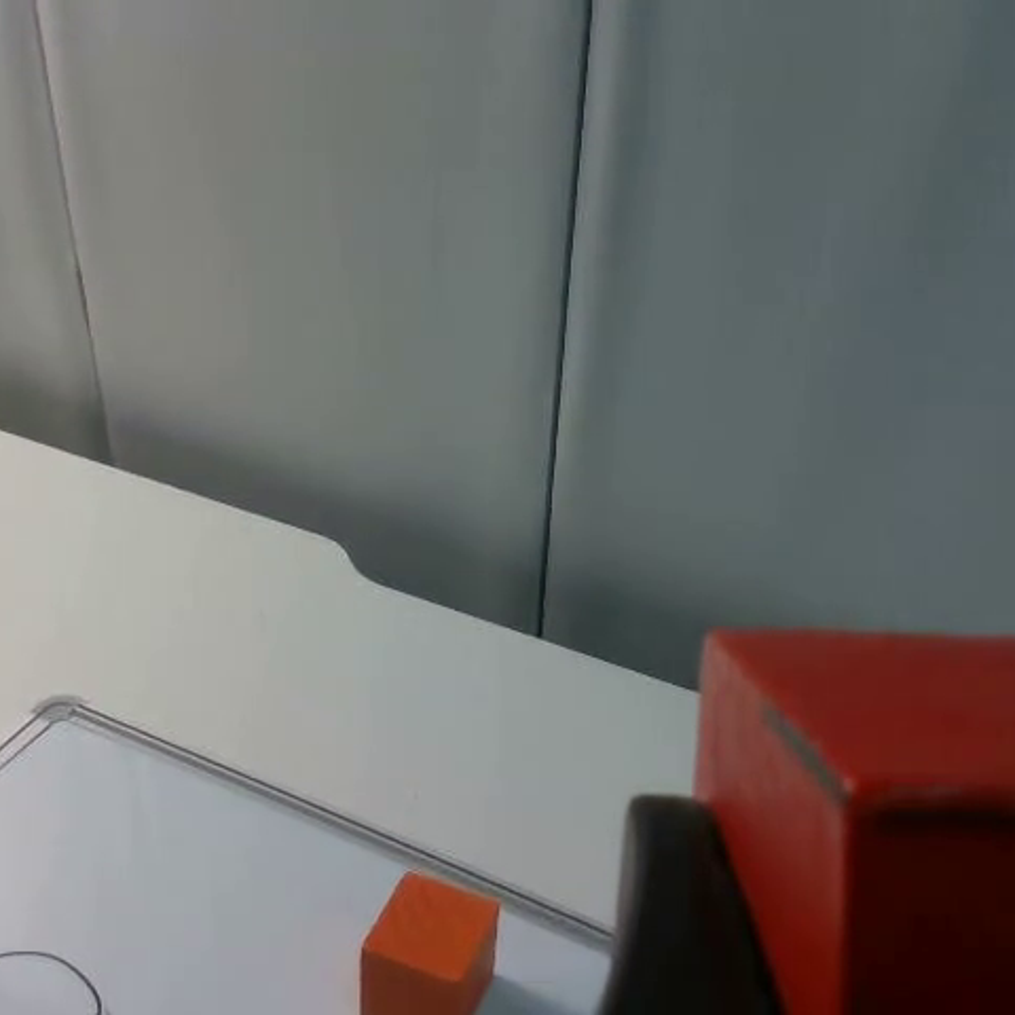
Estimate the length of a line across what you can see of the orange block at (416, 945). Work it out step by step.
Actual size ≈ 6.1 cm
Endpoints: (365, 942), (493, 951)
Size in pixels = √((493 − 365)² + (951 − 942)²) = 128 px
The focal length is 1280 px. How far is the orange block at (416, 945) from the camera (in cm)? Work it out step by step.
Distance from the camera = focal length × actual size ÷ size in pixels = 1280 × 6.1 ÷ 128 = 61.0 cm
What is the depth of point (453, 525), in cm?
93.1
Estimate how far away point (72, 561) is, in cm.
90.0
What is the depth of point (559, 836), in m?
0.72
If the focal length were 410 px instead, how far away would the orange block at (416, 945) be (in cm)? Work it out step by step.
Distance from the camera = focal length × actual size ÷ size in pixels = 410 × 6.1 ÷ 128 = 19.5 cm
